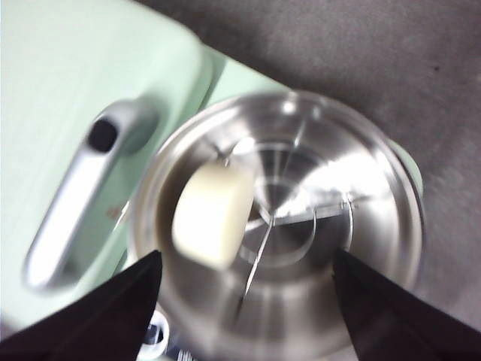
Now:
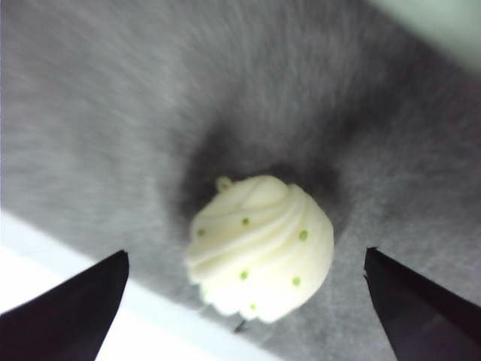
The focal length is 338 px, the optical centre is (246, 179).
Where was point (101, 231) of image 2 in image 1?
out of view
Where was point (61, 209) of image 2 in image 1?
out of view
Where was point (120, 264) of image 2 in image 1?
on the gripper
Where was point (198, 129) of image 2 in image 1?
out of view
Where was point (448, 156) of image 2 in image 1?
out of view
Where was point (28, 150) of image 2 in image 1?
out of view
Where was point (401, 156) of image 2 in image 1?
out of view
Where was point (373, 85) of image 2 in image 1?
out of view
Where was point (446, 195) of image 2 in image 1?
out of view
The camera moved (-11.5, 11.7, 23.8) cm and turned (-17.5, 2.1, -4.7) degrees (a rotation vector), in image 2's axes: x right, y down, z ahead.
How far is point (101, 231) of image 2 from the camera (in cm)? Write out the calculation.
In image 1: out of view, so can't triangulate
Depth by eye ≈ 15.0 cm
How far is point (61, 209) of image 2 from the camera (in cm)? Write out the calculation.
In image 1: out of view, so can't triangulate
Depth by eye ≈ 14.7 cm
